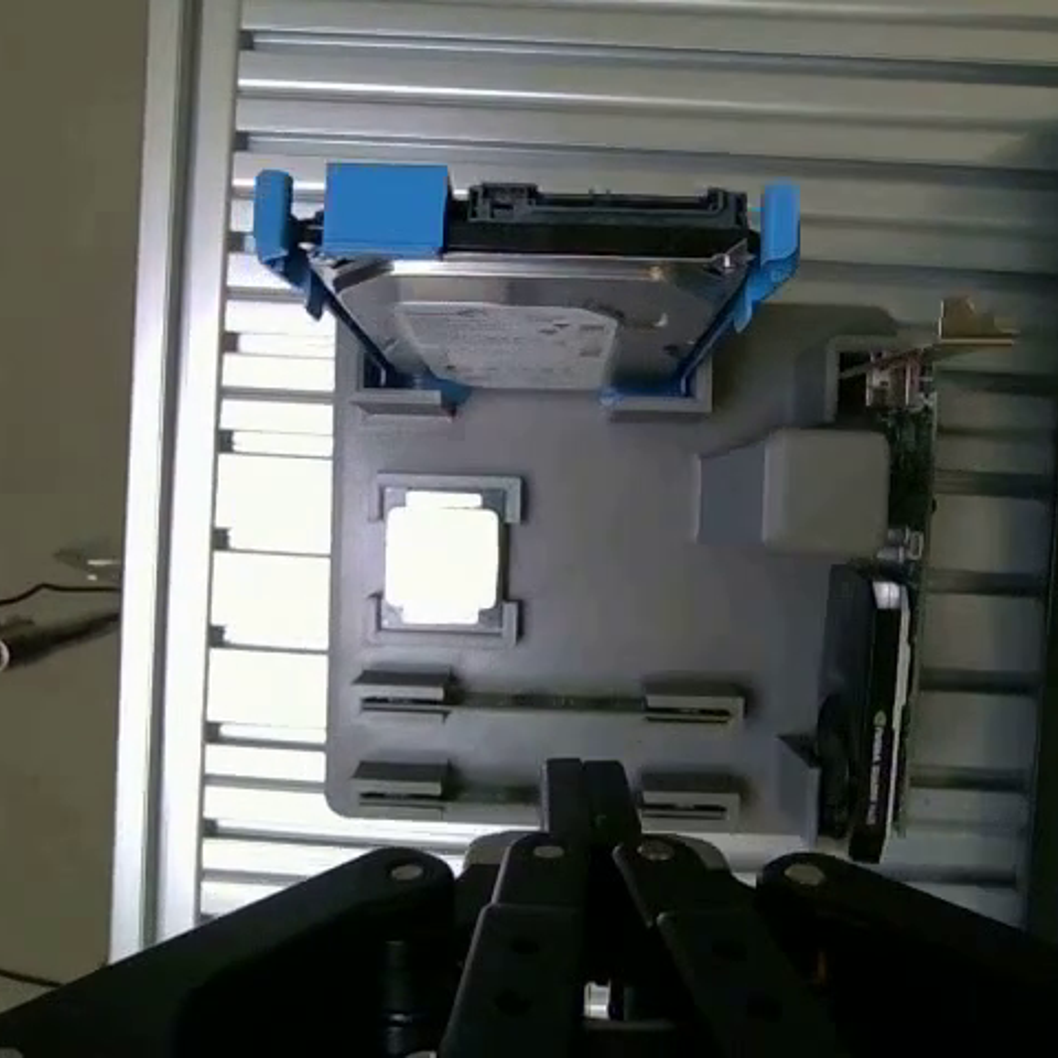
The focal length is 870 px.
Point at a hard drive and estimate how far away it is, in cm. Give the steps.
Location: (501, 285)
Opposite edges: (279, 274), (757, 303)
Size in the image = sqrt((757 - 279)^2 + (303 - 274)^2) = 479 px
Real size: about 11.3 cm
Distance = focal length * real size / size in the image = 870 * 11.3 / 479 = 20.5 cm
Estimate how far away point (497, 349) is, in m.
0.263
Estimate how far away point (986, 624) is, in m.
0.344
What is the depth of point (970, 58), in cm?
33.6
